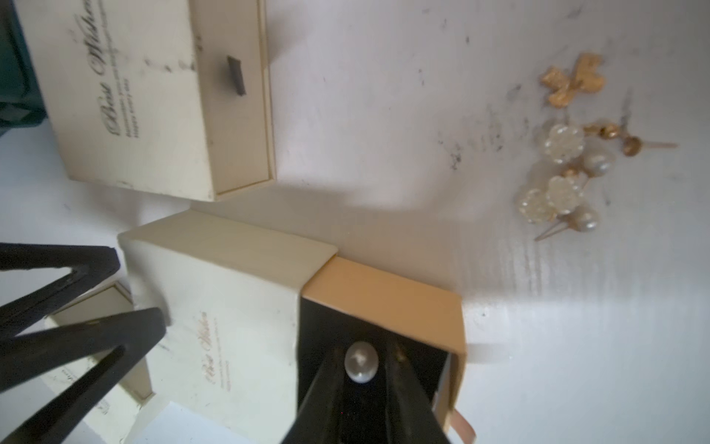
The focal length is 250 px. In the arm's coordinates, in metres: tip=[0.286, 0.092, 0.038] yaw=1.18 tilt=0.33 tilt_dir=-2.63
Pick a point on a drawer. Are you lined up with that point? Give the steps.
Drawer: at (387, 293)
Going straight down, the gripper lands at: (373, 315)
Gap right in the picture ~ 0.008 m
Gap up in the picture ~ 0.022 m
Picture right, in the arm's axes = (cos(yaw), sin(yaw)) = (cos(1.18), sin(1.18)) = (0.381, 0.925)
Picture up, in the arm's axes = (-sin(yaw), cos(yaw)) = (-0.925, 0.381)
Move = gap right * picture right + gap up * picture up = 0.008 * (0.381, 0.925) + 0.022 * (-0.925, 0.381) = (-0.017, 0.016) m
New position = tip + move = (0.286, 0.092) + (-0.017, 0.016) = (0.269, 0.108) m
Distance to move = sqrt((-0.017)**2 + 0.016**2) = 0.023 m
Lined up (within 0.02 m)? 0.023 >= 0.02, so no
